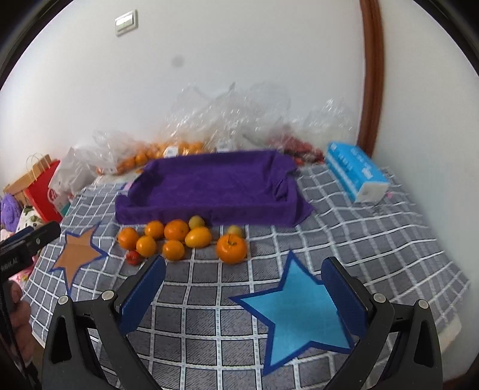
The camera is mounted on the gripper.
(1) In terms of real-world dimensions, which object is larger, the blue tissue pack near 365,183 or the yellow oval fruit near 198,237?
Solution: the blue tissue pack
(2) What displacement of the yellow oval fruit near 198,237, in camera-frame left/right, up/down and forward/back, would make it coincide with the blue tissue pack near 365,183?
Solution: right by 11.6 inches / up by 3.5 inches / forward by 0.9 inches
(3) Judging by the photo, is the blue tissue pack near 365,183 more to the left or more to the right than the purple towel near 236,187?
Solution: right
